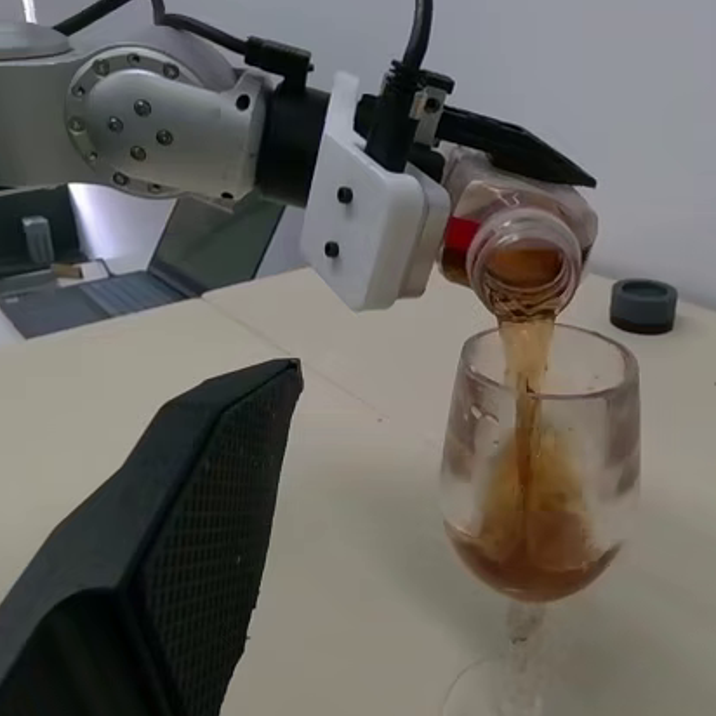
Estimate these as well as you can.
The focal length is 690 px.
i need the depth for the bottle at [518, 237]
Answer in a sentence. Answer: The image puts the bottle at [518, 237] at a depth of 23.1 cm.
How about the cap at [642, 303], does it exceed 3 cm across? Answer: yes
How far from the camera would you say the cap at [642, 303] is? Answer in a sentence. Answer: The range from the camera to the cap at [642, 303] is 66.0 cm.
